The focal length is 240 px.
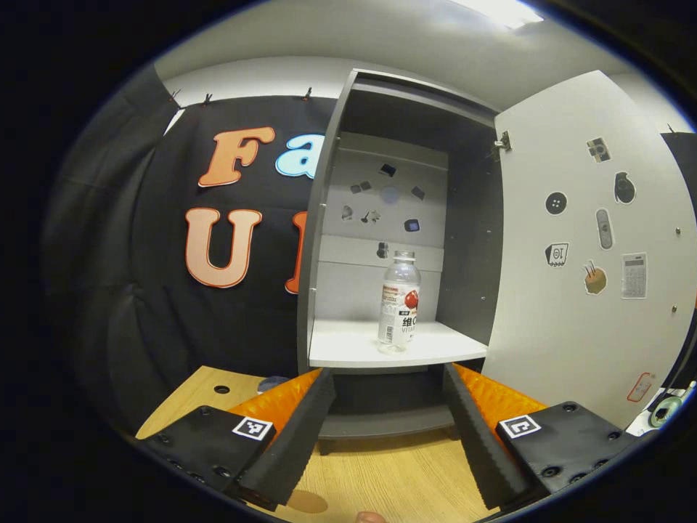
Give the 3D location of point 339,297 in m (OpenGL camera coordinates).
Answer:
(-0.027, -0.111, -0.639)

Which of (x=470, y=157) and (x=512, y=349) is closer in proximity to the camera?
(x=512, y=349)

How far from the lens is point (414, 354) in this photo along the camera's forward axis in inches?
15.56

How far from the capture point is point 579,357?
17.4cm

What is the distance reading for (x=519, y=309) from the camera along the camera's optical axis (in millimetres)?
317

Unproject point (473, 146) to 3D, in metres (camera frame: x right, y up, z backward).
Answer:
(0.319, 0.363, -0.501)

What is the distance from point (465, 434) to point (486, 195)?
20.95 inches

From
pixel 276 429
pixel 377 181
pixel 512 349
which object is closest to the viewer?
pixel 276 429

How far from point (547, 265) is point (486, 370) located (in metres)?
0.272

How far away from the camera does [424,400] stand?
20.41 inches

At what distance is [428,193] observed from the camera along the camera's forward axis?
2.156ft

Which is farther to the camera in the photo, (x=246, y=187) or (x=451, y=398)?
(x=246, y=187)

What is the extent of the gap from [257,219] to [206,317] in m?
0.480

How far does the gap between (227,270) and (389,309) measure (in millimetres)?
662

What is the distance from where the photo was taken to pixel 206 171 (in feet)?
2.441

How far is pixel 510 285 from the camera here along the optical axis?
0.351 metres

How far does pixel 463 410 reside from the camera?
8.4cm

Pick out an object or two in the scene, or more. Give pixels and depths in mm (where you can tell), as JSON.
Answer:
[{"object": "brown round coaster", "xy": [306, 500]}, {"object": "grey cabinet", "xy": [329, 218], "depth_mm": 629}, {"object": "clear bottle", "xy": [398, 301]}, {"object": "white shelf", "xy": [359, 349], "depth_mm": 421}]
